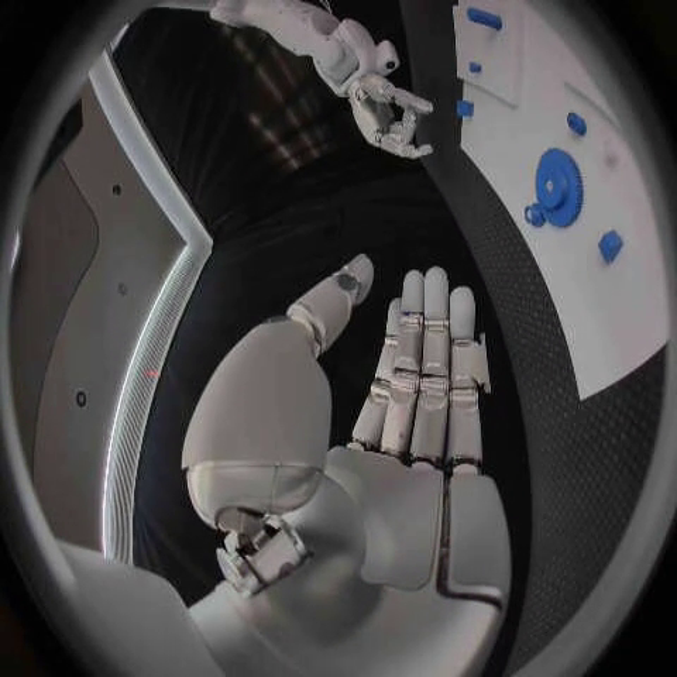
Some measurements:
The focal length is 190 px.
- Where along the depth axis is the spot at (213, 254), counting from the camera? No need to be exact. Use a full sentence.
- Relative to the camera, the spot at (213, 254) sits at a depth of 156 cm.
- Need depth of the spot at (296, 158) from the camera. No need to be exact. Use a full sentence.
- The z-distance from the camera to the spot at (296, 158) is 110 cm.
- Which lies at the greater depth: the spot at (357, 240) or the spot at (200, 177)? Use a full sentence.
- Of the pair the spot at (357, 240) and the spot at (200, 177), the one farther out is the spot at (200, 177).
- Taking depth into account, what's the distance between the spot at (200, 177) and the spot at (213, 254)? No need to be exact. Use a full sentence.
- As the crow flies, the spot at (200, 177) to the spot at (213, 254) is 61 cm.
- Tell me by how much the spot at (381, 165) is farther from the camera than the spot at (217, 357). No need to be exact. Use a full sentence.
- Relative to the camera, the spot at (381, 165) is deeper than the spot at (217, 357) by 18 cm.
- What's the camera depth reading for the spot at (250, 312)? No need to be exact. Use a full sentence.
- The camera is separated from the spot at (250, 312) by 95 cm.
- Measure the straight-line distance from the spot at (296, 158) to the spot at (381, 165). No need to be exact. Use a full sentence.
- Taking depth into account, the spot at (296, 158) and the spot at (381, 165) are 59 cm apart.
